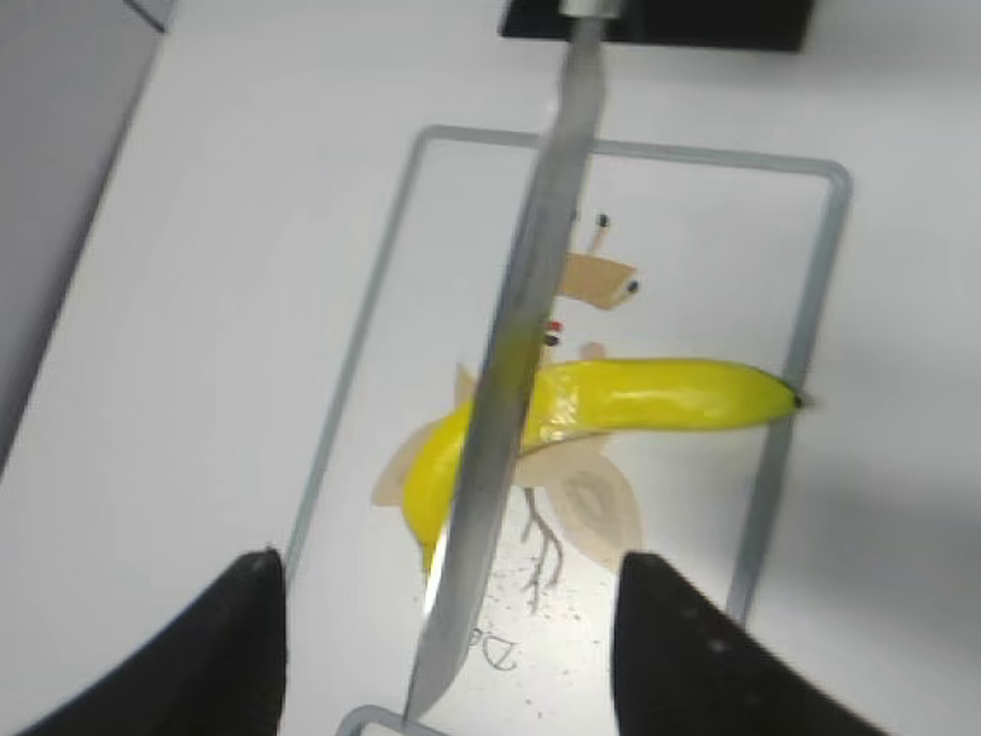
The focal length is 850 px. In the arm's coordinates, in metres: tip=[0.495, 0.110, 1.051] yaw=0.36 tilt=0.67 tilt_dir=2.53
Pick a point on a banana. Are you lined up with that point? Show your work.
Banana: at (653, 393)
Where the gripper would land if it went straight down: (698, 571)
Gap right in the image ≈ -0.012 m
Gap up in the image ≈ 0.075 m
Image right, in the arm's axes = (cos(yaw), sin(yaw)) = (cos(0.36), sin(0.36)) = (0.936, 0.352)
Image up, in the arm's axes = (-sin(yaw), cos(yaw)) = (-0.352, 0.936)
Move = gap right · image right + gap up · image up = -0.012 · (0.936, 0.352) + 0.075 · (-0.352, 0.936) = (-0.038, 0.066) m
New position = tip + move = (0.495, 0.110) + (-0.038, 0.066) = (0.457, 0.176) m
Length of the move = √((-0.038)² + 0.066²) = 0.076 m
Lined up (within 0.02 m)? 0.076 ≥ 0.02, so no
